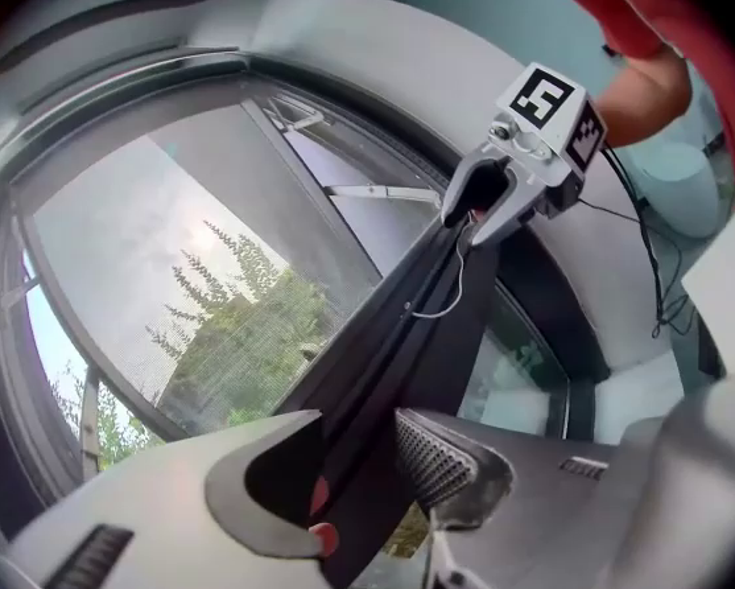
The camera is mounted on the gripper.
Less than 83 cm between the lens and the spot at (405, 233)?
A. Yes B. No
A
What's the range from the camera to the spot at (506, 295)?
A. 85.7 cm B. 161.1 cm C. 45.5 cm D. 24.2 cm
C
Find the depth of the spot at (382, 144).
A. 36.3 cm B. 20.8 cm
A
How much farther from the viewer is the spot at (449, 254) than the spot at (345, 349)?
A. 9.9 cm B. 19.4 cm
A
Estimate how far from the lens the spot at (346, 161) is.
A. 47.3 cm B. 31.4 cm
A
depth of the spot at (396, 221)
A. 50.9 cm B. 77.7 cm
A
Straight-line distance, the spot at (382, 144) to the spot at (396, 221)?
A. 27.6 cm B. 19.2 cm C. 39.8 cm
B
